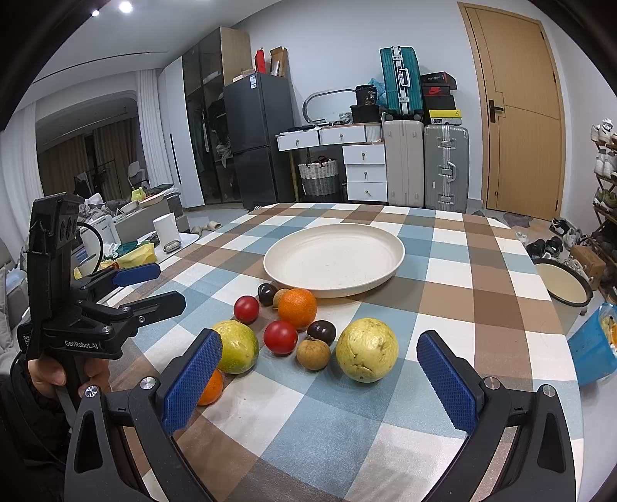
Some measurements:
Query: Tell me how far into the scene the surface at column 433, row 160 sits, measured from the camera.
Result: In this image, the depth of the surface at column 433, row 160 is roughly 61.1 inches.
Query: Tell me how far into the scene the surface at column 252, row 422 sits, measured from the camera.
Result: In this image, the depth of the surface at column 252, row 422 is roughly 6.4 inches.
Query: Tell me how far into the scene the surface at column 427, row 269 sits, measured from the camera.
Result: In this image, the depth of the surface at column 427, row 269 is roughly 12.9 inches.
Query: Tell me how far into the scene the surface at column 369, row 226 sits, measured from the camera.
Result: In this image, the depth of the surface at column 369, row 226 is roughly 16.3 inches.
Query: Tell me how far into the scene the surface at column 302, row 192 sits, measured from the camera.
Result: In this image, the depth of the surface at column 302, row 192 is roughly 96.7 inches.
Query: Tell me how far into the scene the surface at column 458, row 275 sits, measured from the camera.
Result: In this image, the depth of the surface at column 458, row 275 is roughly 11.9 inches.
